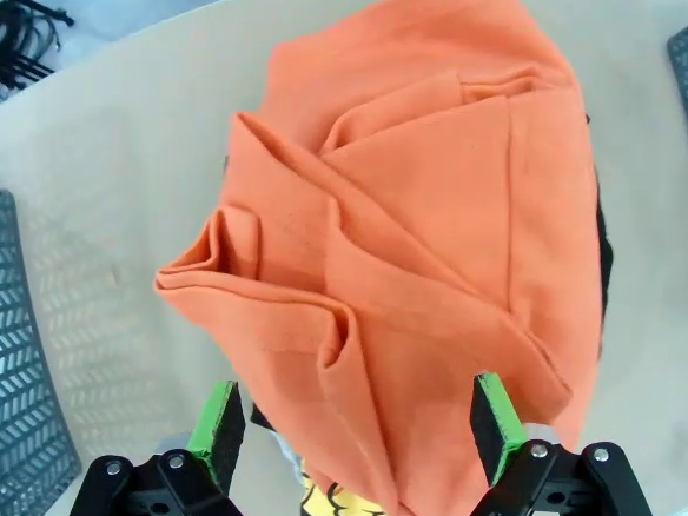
(1) the depth at pixel (402, 101)?
[1] 13.5cm
[2] 5.7cm
[3] 8.8cm
[4] 3.7cm
Solution: 1
(2) Depth estimate for pixel (143, 180), please.
[1] 55.8cm
[2] 29.3cm
Solution: 2
(3) please estimate depth for pixel (285, 50)
[1] 23.4cm
[2] 14.6cm
[3] 37.7cm
[4] 60.5cm
Solution: 1
(4) Pixel (421, 401) further away than pixel (302, 5)?
[1] Yes
[2] No
Solution: 2
